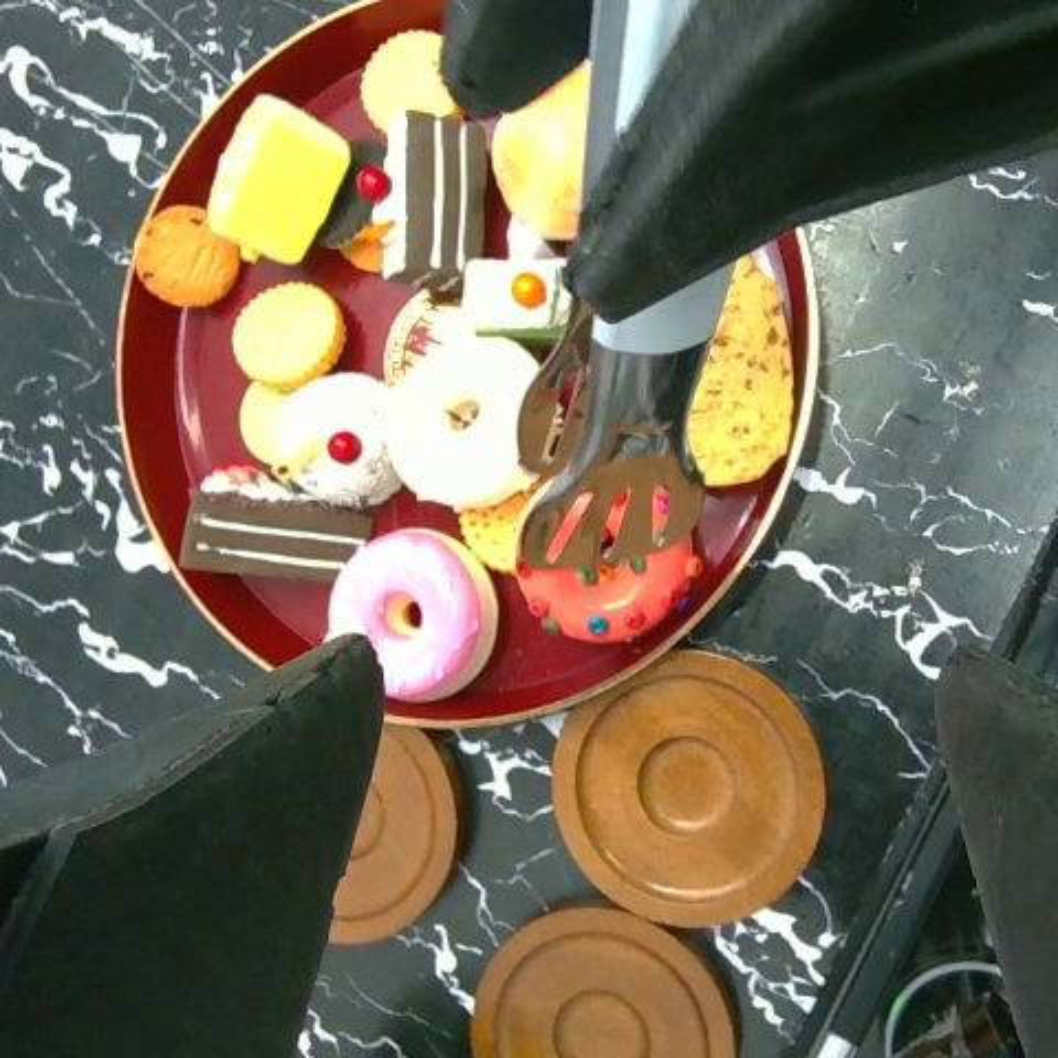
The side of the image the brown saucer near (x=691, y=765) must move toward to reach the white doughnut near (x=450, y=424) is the left.
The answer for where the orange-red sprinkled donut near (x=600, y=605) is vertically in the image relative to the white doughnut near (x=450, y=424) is down.
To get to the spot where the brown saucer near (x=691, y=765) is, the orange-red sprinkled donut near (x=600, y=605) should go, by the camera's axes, 3.4 cm to the right, 6.6 cm down and 2.5 cm forward.
